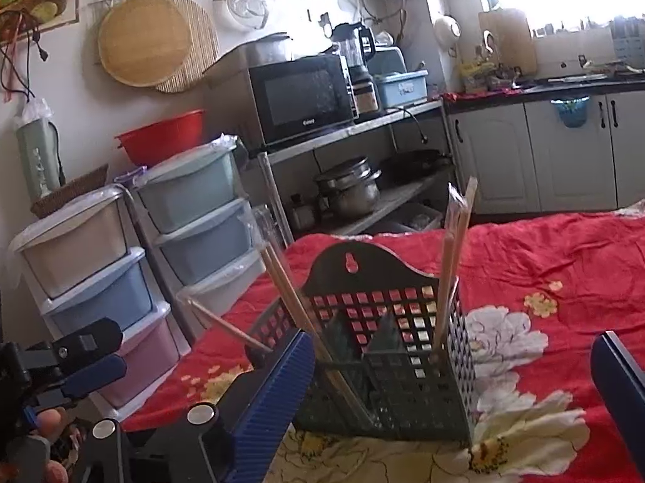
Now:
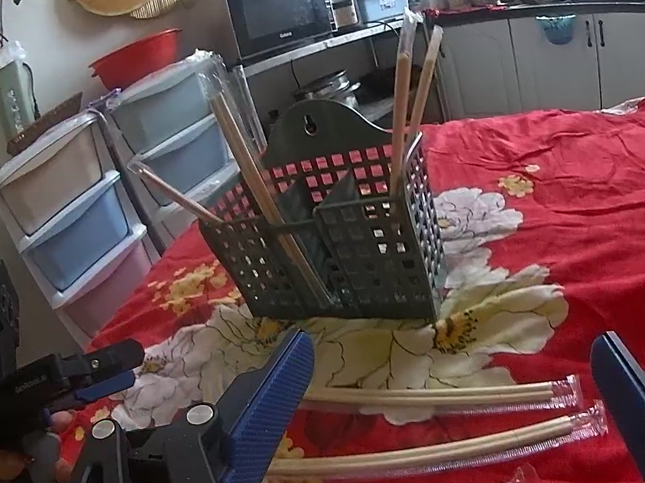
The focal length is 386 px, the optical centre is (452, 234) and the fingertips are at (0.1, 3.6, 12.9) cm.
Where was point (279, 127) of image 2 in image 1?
[321, 261]
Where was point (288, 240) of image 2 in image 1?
[334, 374]
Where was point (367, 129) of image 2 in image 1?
[407, 273]
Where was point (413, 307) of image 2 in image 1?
[449, 432]
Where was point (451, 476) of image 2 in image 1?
out of view
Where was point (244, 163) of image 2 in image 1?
[284, 292]
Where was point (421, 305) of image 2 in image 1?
[458, 432]
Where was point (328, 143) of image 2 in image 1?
[368, 282]
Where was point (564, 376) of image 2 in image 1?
out of view
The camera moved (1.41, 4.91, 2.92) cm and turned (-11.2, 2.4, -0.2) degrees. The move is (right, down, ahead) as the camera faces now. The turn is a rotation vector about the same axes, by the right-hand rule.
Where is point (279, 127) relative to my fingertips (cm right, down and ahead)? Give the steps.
Match in image 1: (321, 261)
Lens distortion: too large to triangulate
Depth ≈ 28.6 cm
Right of the camera ≈ -14.3 cm
Down from the camera ≈ -8.8 cm
From the fingertips = (right, down, depth) - fingertips = (-14.3, -8.8, 28.6) - (0.1, 3.6, 12.9) = (-14.4, -12.4, 15.7) cm
Between the fingers? no
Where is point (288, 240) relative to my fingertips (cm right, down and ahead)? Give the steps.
Match in image 1: (334, 374)
Lens distortion: too large to triangulate
Depth ≈ 25.7 cm
Right of the camera ≈ -11.7 cm
Down from the camera ≈ 0.4 cm
From the fingertips = (right, down, depth) - fingertips = (-11.7, 0.4, 25.7) - (0.1, 3.6, 12.9) = (-11.8, -3.2, 12.8) cm
Between the fingers? no
